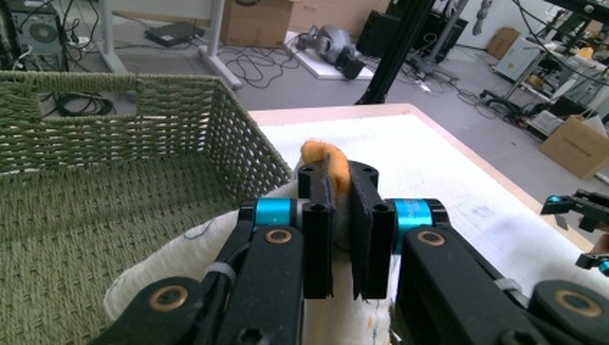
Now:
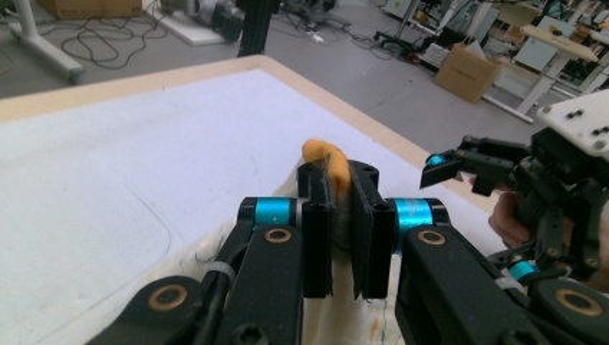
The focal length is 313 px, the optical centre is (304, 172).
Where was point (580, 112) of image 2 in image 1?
out of view
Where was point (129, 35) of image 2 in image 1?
[272, 63]
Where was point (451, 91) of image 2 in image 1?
[558, 161]
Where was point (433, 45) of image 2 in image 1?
[544, 112]
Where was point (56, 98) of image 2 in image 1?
[307, 113]
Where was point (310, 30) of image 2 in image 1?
[419, 80]
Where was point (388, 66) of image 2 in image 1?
[491, 125]
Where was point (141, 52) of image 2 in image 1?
[279, 78]
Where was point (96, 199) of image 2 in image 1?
hidden
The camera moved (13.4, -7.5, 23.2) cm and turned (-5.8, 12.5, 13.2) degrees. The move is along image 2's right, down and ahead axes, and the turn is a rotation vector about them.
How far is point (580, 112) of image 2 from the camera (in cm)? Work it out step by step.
In image 1: out of view, so can't triangulate
Depth ≈ 23.2 cm
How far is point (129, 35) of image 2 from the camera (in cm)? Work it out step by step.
In image 1: (272, 63)
Lens distortion: small
Corrected for the turn = (272, 63) rotated by (5.8, -12.5, -13.2) degrees = (167, 38)
Parallax in x = 167 - 129 = 38 px
Pixels from centre = 167 - 304 = -137 px
Depth = (focal length * move right - pixels from centre * move ahead) / parallax = (313 * 13.4 - (-137) * 23.2) / 38 = (4194.2 - (-3178.4)) / 38 = 7372.6 / 38 = 194.0 cm
